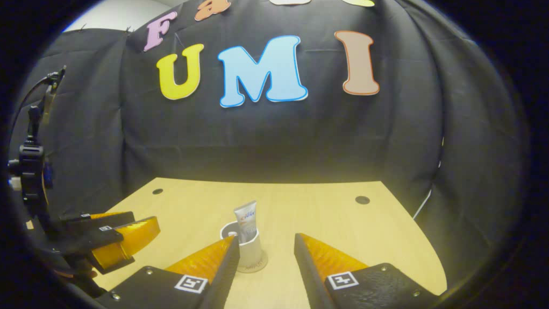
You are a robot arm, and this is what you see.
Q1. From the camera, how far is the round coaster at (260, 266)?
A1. Its depth is about 28.3 centimeters.

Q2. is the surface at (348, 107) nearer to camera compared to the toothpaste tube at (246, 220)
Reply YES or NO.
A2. NO

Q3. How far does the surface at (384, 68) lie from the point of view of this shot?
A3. That's 49.2 centimeters.

